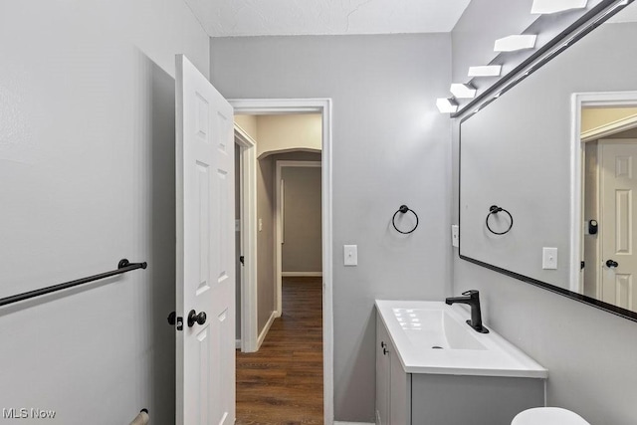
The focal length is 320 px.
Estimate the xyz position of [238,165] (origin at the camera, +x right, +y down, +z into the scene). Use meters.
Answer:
(-0.82, -0.48, 3.32)

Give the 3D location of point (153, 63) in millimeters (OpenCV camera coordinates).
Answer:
(-716, -649, 1411)

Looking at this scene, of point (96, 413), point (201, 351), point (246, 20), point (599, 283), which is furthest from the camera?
point (246, 20)

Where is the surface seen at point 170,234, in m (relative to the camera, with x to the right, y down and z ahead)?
(-0.71, 0.11, 1.57)

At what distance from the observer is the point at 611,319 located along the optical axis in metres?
0.89

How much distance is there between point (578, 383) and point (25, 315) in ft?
5.20

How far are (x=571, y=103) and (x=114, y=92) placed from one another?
1.52 meters

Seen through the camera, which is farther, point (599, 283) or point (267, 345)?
point (267, 345)

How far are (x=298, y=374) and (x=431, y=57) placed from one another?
2607 mm

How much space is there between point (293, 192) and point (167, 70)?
5546 mm

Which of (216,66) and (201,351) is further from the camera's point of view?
(216,66)

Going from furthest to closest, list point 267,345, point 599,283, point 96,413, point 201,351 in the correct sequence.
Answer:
point 267,345 → point 201,351 → point 96,413 → point 599,283

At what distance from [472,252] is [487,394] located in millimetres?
725

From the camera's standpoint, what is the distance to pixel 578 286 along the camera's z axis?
3.16 ft

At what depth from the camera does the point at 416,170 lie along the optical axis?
2.03 meters

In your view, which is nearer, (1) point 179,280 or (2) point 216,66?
(1) point 179,280

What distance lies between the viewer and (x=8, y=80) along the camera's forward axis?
0.77 m

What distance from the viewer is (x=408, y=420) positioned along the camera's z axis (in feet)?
3.97

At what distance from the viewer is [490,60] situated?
156cm

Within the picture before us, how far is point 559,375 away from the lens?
1.10 metres

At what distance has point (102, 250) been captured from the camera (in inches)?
43.1

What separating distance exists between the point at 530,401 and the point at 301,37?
218cm

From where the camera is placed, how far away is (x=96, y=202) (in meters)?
1.06
